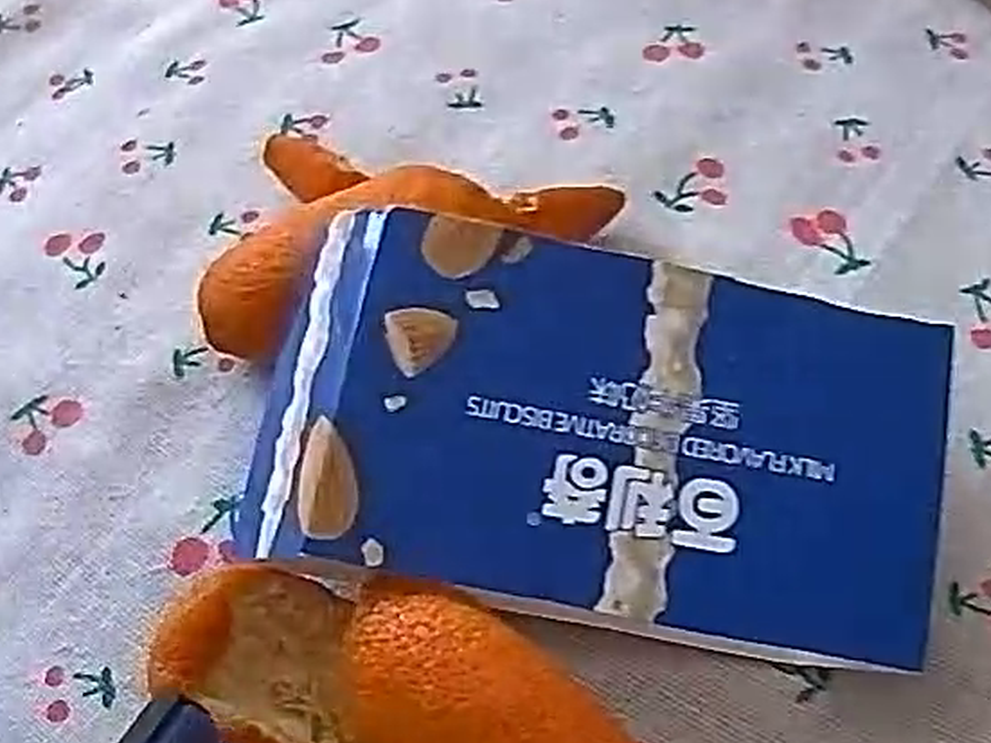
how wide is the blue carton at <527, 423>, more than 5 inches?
No.
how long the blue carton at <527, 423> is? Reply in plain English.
Looks like 4.1 inches.
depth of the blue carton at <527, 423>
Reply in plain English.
Its depth is about 6.2 inches.
